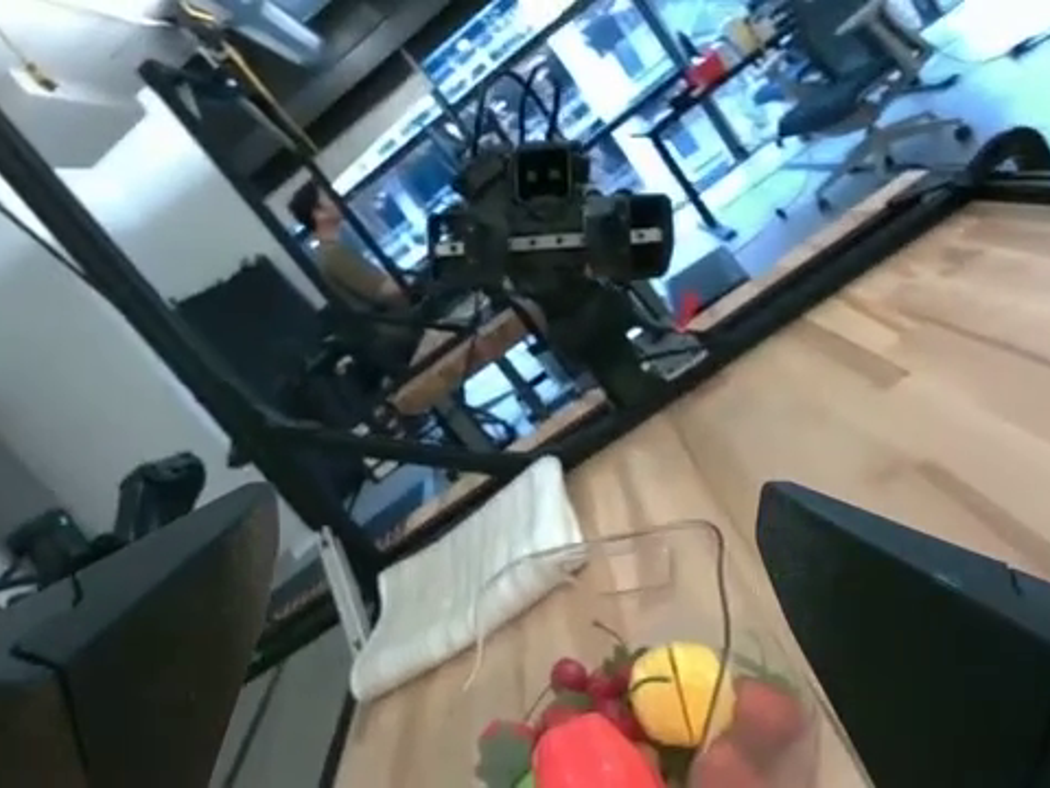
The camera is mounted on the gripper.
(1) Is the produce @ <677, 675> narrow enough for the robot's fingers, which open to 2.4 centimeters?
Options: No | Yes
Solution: No
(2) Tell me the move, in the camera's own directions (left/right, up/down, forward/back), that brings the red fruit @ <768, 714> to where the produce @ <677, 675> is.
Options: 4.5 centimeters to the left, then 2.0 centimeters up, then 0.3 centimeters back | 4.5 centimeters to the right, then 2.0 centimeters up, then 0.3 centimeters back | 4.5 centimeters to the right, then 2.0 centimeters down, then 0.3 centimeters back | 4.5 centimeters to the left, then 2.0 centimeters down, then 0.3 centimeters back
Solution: 4.5 centimeters to the left, then 2.0 centimeters up, then 0.3 centimeters back
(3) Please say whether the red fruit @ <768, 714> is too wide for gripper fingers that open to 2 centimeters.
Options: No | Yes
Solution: Yes
